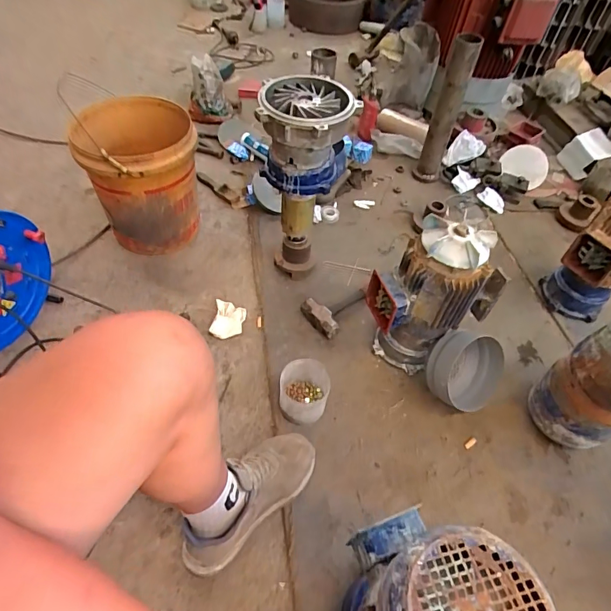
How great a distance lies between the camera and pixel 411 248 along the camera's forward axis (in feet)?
2.859

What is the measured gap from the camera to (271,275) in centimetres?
126.3

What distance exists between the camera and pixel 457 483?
0.910 meters

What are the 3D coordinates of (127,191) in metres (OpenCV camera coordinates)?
(-0.452, -0.290, 1.086)

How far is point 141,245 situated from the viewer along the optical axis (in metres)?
1.254

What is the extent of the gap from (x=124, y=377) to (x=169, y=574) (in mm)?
577

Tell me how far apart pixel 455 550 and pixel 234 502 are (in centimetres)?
39.8

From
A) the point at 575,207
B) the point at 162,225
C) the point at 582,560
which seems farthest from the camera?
the point at 575,207

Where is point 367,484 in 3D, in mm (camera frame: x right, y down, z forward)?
(128, 373, 889)

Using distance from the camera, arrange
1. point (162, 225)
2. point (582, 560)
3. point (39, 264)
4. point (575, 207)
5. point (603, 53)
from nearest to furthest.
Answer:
point (582, 560) < point (39, 264) < point (162, 225) < point (575, 207) < point (603, 53)

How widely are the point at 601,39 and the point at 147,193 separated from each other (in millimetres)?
2394

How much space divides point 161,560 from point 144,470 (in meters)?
0.505

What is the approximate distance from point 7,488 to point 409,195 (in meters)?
1.487

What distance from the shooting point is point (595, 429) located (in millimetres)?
862

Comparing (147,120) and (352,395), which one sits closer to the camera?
(352,395)

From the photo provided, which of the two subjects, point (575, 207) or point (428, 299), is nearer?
point (428, 299)

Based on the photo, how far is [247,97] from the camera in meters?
1.890

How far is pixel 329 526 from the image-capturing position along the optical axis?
0.824m

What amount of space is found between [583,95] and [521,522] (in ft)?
6.086

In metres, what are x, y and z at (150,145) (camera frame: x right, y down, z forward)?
(-0.444, -0.460, 1.225)

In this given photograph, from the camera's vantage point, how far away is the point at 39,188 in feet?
4.794

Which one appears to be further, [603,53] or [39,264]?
[603,53]

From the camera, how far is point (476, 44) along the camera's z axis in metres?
1.208
